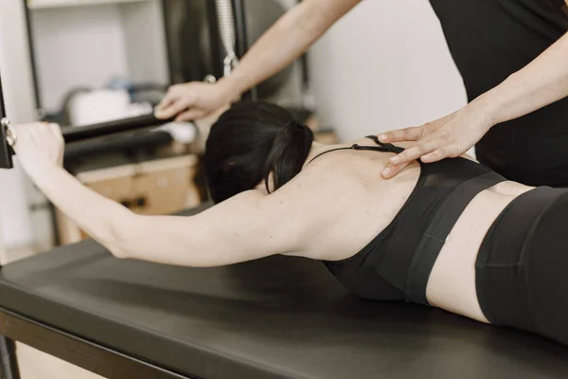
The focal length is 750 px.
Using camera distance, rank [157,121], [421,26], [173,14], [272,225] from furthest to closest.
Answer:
[173,14] > [421,26] > [157,121] > [272,225]

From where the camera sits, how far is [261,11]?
3.64 m

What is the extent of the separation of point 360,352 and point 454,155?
39cm

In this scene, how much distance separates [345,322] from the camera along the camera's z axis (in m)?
1.42

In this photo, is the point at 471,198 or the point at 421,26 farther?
the point at 421,26

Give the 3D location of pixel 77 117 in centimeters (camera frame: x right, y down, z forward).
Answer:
(-100, -35, 363)

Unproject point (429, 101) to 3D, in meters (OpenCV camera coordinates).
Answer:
(0.65, -0.39, 3.36)

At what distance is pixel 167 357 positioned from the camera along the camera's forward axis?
55.7 inches

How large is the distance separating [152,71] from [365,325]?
3122mm

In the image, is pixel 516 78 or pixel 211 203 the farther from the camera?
pixel 211 203

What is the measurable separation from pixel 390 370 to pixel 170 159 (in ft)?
8.25

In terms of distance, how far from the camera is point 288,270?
5.78 feet

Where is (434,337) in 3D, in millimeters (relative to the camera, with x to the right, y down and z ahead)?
(263, 259, 1320)

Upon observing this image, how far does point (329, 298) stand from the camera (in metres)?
1.55

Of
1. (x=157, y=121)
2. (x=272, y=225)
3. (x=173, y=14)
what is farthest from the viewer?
(x=173, y=14)

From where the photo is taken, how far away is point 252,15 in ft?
11.9

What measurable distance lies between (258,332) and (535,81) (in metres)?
0.68

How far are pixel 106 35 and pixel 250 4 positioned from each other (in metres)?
1.07

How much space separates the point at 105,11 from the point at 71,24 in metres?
0.24

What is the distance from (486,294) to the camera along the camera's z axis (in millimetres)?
1308

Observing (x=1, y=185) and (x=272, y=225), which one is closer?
(x=272, y=225)

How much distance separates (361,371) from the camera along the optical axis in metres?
1.21

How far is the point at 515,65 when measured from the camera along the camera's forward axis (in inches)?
69.5
